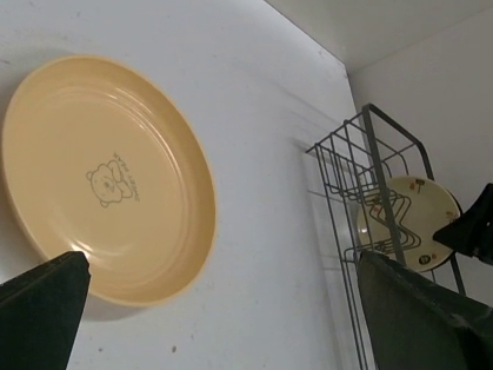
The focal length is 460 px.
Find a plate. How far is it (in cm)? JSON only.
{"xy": [107, 174], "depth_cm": 36.4}
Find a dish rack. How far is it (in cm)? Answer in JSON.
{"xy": [353, 156], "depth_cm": 74.5}
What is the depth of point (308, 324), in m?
0.547
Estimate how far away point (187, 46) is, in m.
0.509
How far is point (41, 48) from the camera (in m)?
0.353
